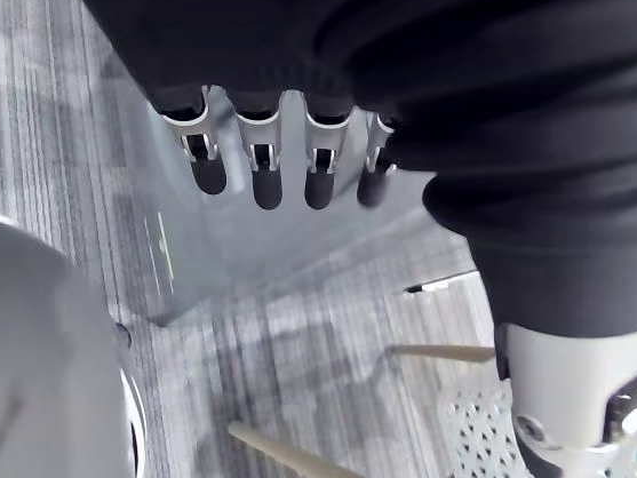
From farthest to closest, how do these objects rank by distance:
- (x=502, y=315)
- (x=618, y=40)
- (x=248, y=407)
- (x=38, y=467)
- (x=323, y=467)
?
(x=248, y=407), (x=323, y=467), (x=38, y=467), (x=502, y=315), (x=618, y=40)

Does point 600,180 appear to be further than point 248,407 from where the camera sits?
No

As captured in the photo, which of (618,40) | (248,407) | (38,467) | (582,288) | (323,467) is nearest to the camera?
(618,40)

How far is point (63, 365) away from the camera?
0.194m

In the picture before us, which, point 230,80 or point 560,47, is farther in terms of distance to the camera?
point 230,80

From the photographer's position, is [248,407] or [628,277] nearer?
[628,277]

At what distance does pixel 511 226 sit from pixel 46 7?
0.892m

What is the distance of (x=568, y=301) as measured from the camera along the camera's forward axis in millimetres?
67

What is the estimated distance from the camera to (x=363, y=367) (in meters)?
0.723

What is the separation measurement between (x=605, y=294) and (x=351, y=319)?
0.702 m

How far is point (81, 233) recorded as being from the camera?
0.576m

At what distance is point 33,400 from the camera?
0.584 ft

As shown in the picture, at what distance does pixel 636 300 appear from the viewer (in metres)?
0.062

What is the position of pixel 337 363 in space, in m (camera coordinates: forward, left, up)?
(0.703, -0.040, -0.258)

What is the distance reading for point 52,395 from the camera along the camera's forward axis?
0.606 ft

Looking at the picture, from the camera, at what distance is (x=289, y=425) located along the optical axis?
627mm

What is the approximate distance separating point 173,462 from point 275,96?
0.623 m

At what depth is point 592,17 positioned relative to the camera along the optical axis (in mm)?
43

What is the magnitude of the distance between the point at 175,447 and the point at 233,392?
114 mm

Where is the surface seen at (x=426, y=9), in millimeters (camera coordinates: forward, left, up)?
(51, -16, 33)

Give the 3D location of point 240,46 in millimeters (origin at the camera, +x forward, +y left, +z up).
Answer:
(67, 15, 36)

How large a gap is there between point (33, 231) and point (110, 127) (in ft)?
0.704

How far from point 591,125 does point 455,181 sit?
24 mm
